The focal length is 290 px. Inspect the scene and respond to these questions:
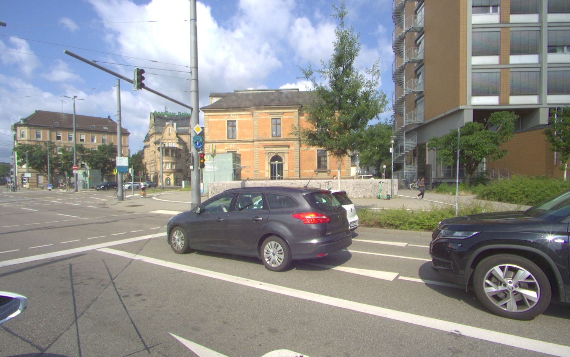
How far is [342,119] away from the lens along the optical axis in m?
10.5

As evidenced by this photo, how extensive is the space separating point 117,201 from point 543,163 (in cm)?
3498

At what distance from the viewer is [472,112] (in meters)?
26.9

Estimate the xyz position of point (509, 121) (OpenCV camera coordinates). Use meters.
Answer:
(16.45, -4.37, 21.39)

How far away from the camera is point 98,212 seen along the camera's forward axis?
16.9 metres

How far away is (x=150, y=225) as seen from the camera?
37.7 ft

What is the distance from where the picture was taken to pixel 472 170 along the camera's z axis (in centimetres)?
2584

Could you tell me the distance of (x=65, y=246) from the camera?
7.39 meters

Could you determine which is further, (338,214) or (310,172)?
(310,172)

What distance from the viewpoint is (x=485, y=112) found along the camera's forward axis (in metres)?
27.6

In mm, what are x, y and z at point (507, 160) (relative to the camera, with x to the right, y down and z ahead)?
(20218, -2077, 26503)

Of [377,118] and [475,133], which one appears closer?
[377,118]

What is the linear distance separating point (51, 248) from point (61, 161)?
89.6 meters

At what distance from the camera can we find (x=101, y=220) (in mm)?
13005

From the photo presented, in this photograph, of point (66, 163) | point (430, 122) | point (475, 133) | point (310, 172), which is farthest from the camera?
point (66, 163)

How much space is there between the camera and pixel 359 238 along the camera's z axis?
28.3ft

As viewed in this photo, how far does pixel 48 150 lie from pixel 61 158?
42.2ft

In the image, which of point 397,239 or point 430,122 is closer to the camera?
point 397,239

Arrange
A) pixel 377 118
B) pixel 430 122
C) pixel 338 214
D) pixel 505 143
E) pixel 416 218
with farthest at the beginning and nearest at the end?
pixel 430 122 → pixel 505 143 → pixel 377 118 → pixel 416 218 → pixel 338 214

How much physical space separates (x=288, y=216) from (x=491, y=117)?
32.5 metres

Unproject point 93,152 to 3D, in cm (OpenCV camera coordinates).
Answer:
(-5207, -828, 7910)

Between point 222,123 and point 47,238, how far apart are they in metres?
33.1

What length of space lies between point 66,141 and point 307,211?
312 feet
